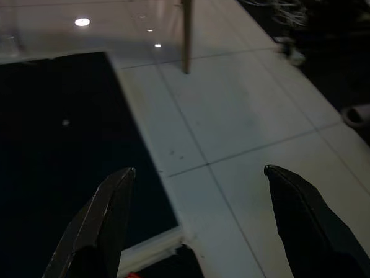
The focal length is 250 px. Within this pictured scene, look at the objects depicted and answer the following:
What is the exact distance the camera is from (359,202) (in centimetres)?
93.5

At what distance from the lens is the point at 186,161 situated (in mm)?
910

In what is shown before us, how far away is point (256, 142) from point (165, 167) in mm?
381

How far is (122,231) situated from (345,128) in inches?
50.73

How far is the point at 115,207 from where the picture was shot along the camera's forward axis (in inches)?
3.27

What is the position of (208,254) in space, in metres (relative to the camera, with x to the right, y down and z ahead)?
(0.071, 0.346, 0.757)

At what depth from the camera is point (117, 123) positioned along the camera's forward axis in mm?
938

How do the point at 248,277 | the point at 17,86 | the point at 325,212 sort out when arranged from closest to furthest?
the point at 325,212
the point at 248,277
the point at 17,86

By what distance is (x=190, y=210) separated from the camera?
81.9 cm

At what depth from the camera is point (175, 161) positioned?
2.959 feet

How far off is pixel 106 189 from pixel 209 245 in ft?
2.487

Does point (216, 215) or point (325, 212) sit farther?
point (216, 215)

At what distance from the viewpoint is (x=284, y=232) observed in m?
0.093

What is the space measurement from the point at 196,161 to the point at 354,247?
0.851 meters

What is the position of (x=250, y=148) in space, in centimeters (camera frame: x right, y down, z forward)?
(25.6, 3.5, 98.9)

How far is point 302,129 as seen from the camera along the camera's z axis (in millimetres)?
1090

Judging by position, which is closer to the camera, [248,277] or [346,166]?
[248,277]

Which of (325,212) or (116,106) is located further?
(116,106)

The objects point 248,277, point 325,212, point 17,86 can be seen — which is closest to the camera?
point 325,212

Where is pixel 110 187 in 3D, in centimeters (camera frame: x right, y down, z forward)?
(-2.6, 1.7, 8.8)

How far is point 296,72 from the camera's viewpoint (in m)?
1.307

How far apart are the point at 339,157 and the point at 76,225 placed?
117.1 cm

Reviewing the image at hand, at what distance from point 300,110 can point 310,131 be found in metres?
0.117
